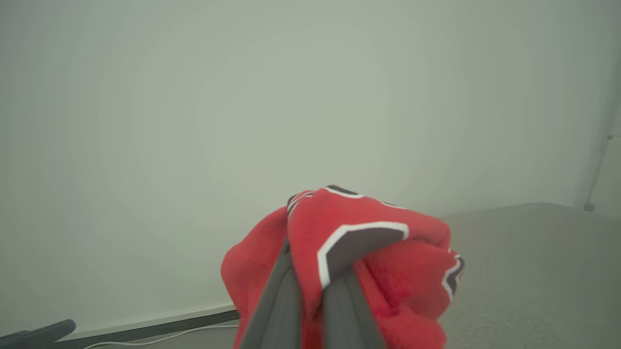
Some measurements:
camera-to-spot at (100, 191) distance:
61.3 cm
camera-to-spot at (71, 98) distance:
53.7 cm
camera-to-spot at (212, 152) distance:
65.5 cm
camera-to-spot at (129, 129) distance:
58.9 cm
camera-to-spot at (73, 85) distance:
53.0 cm
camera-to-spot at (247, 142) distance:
66.8 cm
